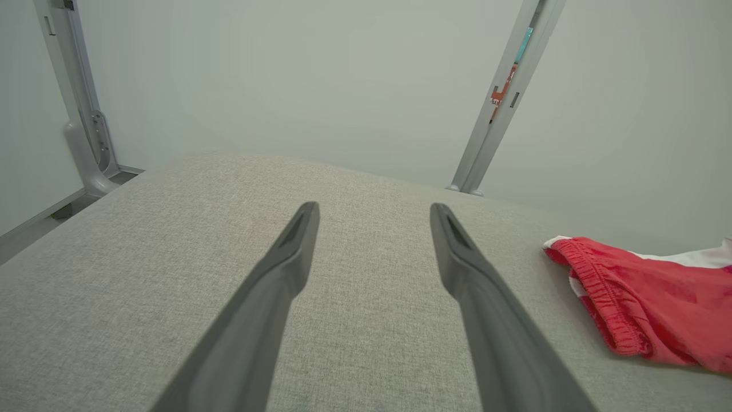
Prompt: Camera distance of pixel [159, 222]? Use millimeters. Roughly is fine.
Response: About 265 millimeters from the camera.

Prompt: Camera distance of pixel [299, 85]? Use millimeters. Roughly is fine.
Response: About 657 millimeters from the camera.

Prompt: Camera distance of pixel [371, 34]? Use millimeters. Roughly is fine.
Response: About 592 millimeters from the camera.

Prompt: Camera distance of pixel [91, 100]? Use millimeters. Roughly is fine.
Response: About 702 millimeters from the camera.

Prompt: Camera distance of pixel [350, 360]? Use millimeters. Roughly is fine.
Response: About 186 millimeters from the camera.

